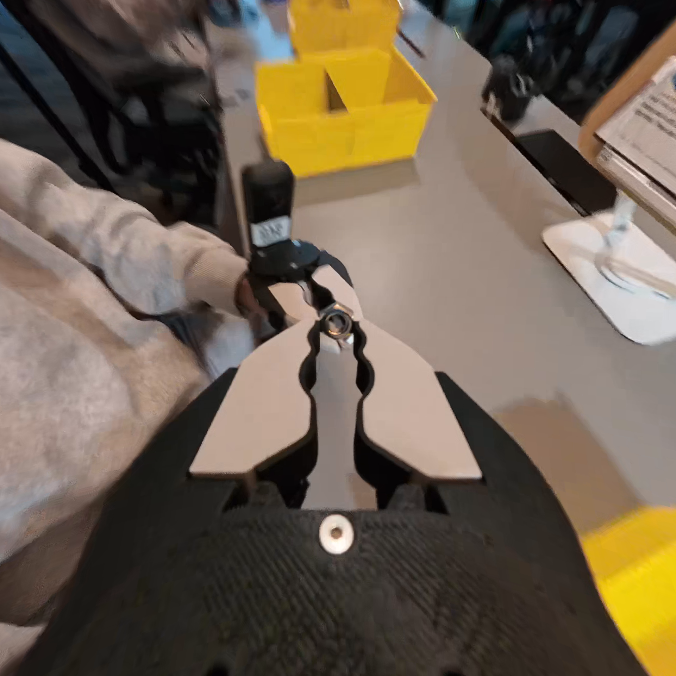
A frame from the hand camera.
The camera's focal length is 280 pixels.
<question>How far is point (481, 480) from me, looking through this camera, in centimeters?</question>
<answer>Its depth is about 6.4 cm.</answer>
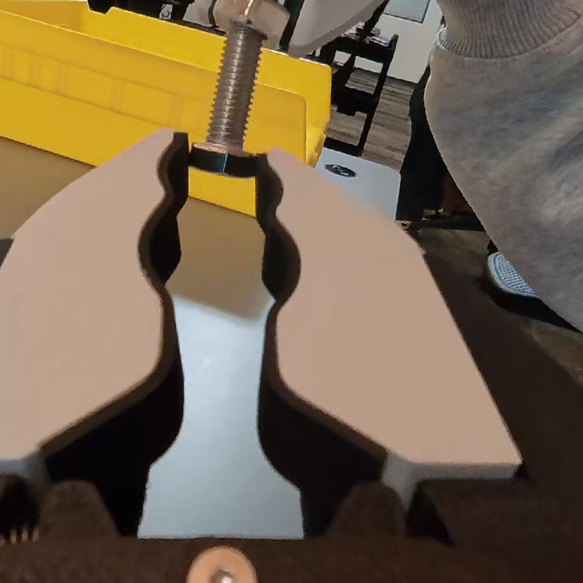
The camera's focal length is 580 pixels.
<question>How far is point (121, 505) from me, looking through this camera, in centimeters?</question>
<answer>Its depth is about 20.4 cm.</answer>
